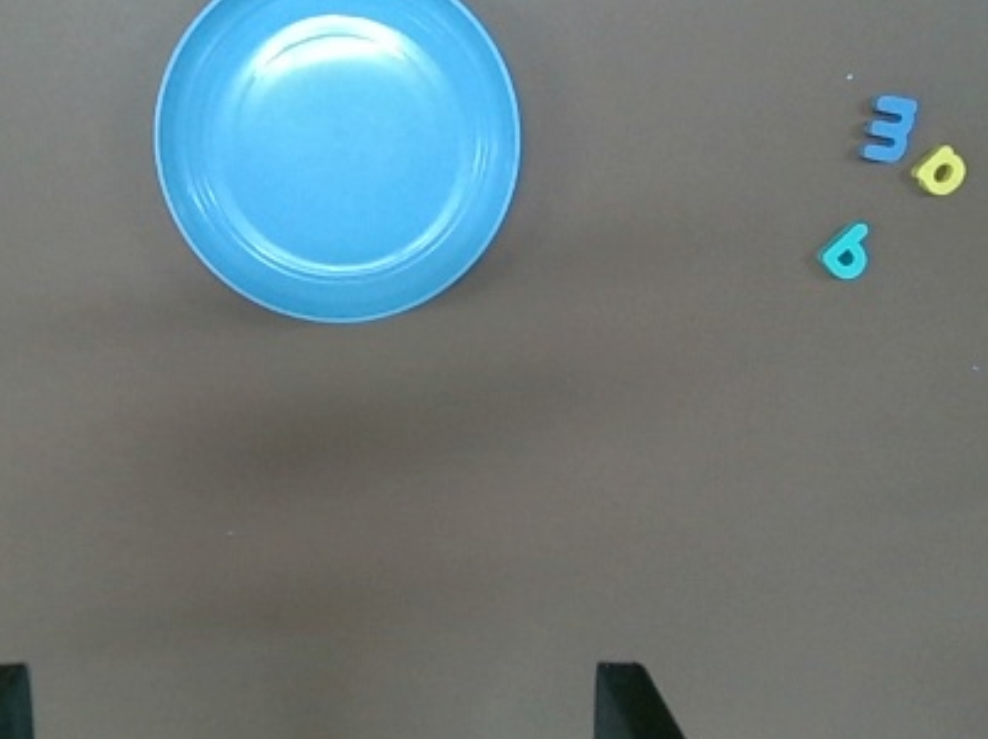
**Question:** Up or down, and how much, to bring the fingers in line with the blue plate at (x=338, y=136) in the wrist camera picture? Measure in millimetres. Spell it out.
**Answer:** up one hundred thirty-four millimetres

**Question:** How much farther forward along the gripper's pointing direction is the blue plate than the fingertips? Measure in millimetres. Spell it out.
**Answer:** three hundred eighty-two millimetres

